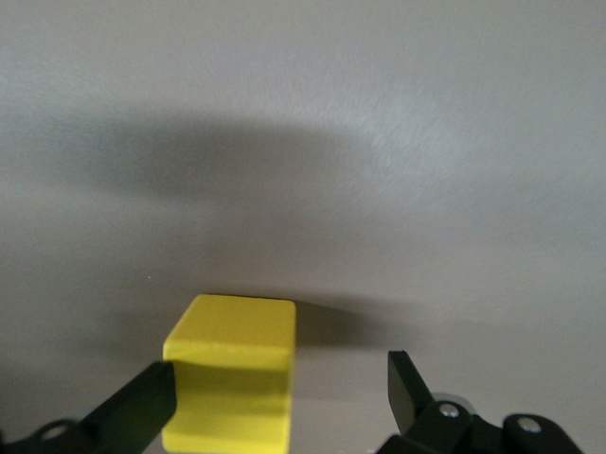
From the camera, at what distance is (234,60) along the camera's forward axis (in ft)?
0.523

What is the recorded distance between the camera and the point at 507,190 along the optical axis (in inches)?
6.77

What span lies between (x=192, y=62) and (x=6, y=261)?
131 millimetres

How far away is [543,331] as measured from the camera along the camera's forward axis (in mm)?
186

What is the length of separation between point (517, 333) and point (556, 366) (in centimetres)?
3.0

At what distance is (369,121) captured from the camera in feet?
0.542

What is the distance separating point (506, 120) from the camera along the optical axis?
6.53 inches

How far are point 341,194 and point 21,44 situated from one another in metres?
0.154

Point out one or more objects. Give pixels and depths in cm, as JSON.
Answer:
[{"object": "small yellow cube block", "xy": [230, 371], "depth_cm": 13.8}]

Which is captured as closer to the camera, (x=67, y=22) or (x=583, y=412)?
(x=67, y=22)

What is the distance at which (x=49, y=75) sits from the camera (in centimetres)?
16.0

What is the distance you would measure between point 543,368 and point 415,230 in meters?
0.103

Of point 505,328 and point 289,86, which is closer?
point 289,86

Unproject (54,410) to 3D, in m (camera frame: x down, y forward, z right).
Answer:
(0.096, 0.191, -0.132)

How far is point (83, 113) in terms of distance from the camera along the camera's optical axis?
0.163 metres

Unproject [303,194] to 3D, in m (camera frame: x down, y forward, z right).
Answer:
(-0.016, 0.171, -0.001)

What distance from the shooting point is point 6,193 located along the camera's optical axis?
0.554ft
